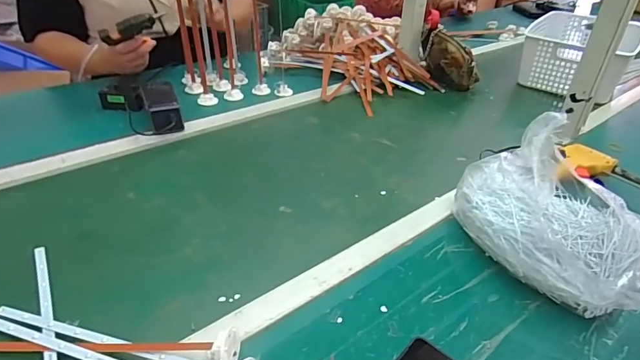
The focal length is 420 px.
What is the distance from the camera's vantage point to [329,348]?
0.420m

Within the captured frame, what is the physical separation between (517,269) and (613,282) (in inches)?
3.93

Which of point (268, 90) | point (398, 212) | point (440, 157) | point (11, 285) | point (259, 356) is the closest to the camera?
point (259, 356)

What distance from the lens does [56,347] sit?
16.70 inches

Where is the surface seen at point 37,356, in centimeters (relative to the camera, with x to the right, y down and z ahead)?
(-26.7, 17.0, 42.2)

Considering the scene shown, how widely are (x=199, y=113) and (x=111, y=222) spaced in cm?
34.0

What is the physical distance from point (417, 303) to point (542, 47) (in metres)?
0.873

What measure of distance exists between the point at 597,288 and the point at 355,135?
1.640 ft

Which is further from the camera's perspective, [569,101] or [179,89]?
[179,89]

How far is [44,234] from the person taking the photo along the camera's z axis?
573 millimetres

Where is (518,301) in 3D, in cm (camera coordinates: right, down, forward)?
(23.9, 14.7, 46.9)

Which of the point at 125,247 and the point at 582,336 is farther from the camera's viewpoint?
the point at 125,247

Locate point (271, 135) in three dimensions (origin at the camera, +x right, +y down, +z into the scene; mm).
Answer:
(-85, -79, 790)

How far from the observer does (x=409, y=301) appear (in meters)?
0.465

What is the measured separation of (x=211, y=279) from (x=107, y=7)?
84.1 cm

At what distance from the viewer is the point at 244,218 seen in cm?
61.1

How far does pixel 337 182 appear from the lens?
2.244 ft

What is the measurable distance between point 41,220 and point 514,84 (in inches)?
42.07

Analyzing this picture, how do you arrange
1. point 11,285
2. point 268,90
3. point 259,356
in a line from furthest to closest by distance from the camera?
point 268,90, point 11,285, point 259,356

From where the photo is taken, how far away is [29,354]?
1.404 feet

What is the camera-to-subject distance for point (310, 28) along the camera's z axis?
3.746 ft

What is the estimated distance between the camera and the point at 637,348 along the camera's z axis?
16.25 inches

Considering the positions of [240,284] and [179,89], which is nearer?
[240,284]
